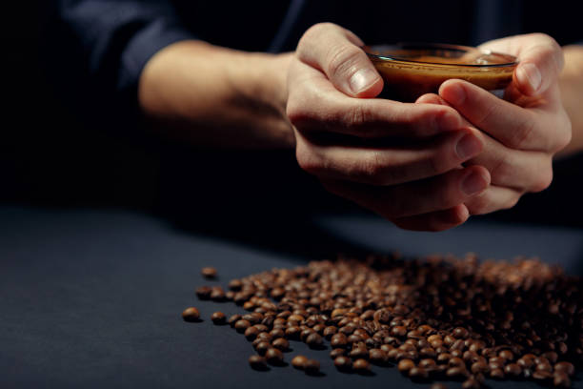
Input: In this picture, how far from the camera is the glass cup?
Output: approx. 515 mm
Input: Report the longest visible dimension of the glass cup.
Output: approx. 78 mm
